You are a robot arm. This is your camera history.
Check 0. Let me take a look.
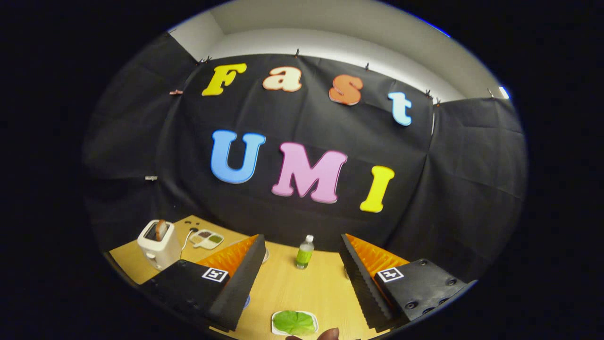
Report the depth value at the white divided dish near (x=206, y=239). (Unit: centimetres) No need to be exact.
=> I'd estimate 62 cm.
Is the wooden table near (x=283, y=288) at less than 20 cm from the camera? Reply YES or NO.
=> NO
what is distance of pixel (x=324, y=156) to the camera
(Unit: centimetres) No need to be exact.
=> Estimated at 80 cm.
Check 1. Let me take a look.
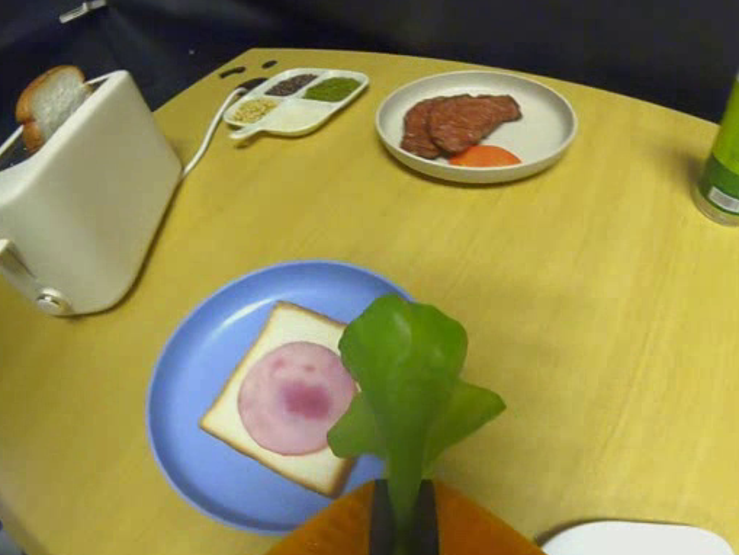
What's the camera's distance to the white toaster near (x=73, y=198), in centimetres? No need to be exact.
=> 33 cm from the camera.
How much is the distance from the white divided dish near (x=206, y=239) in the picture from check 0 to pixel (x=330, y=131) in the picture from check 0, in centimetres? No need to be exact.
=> That's roughly 94 cm.
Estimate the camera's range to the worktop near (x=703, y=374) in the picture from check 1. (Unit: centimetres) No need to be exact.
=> 26 cm.
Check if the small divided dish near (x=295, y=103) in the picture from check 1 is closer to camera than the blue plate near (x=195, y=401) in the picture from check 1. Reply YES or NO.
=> NO
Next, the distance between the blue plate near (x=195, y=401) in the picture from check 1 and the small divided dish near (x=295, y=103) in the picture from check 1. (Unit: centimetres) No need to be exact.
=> Roughly 42 cm.
